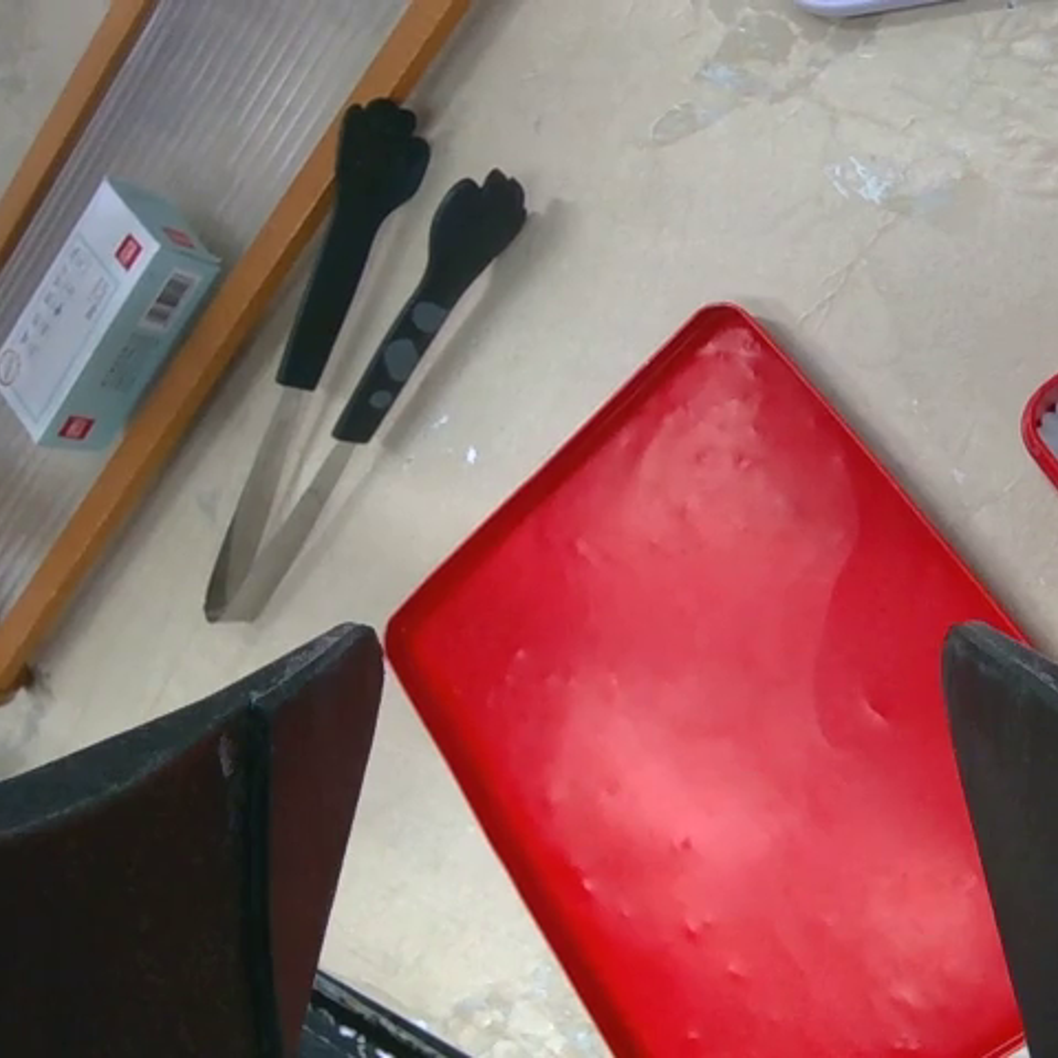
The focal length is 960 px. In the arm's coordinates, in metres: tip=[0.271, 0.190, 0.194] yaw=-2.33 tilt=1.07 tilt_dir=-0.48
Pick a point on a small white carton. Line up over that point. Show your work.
Small white carton: at (106, 307)
Spot straight below the gripper: (909, 643)
Error right in the image ≈ -0.326 m
Error up in the image ≈ 0.143 m
Image right, in the arm's axes = (cos(yaw), sin(yaw)) = (cos(-2.33), sin(-2.33)) = (-0.688, -0.725)
Image up, in the arm's axes = (-sin(yaw), cos(yaw)) = (0.725, -0.688)
Move = error right · image right + error up · image up = -0.326 · (-0.688, -0.725) + 0.143 · (0.725, -0.688) = (0.328, 0.138) m
Target = tip + move = (0.271, 0.190) + (0.328, 0.138) = (0.599, 0.328) m
Length of the move = √(0.328² + 0.138²) = 0.356 m
Lined up before moving (within 0.02 m)? 0.356 ≥ 0.02, so no
